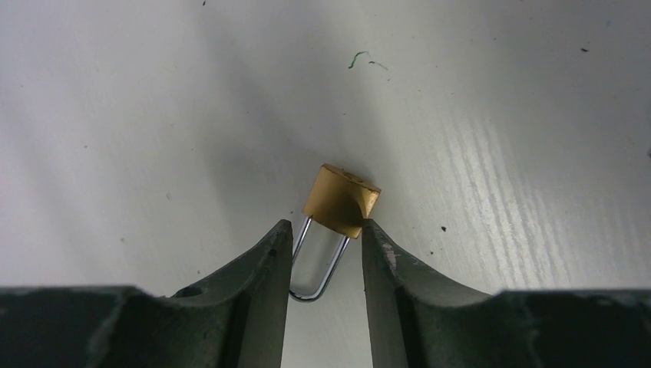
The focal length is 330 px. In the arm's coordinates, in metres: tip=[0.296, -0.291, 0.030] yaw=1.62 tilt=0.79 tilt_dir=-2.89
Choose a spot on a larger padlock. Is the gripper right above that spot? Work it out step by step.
Larger padlock: pixel (342, 198)
Spot straight below the gripper: (328, 223)
Error right in the picture: about 0.007 m
Error up in the picture: about 0.012 m
Picture right, in the arm's axes = (cos(yaw), sin(yaw)) = (cos(1.62), sin(1.62)) = (-0.049, 0.999)
Picture up, in the arm's axes = (-sin(yaw), cos(yaw)) = (-0.999, -0.049)
Move = error right * picture right + error up * picture up = 0.007 * (-0.049, 0.999) + 0.012 * (-0.999, -0.049) = (-0.012, 0.006) m
Goal = tip + move = (0.296, -0.291) + (-0.012, 0.006) = (0.284, -0.285) m
Distance to move = sqrt((-0.012)^2 + 0.006^2) = 0.013 m
Lined up (within 0.02 m)? 0.013 < 0.02, so yes
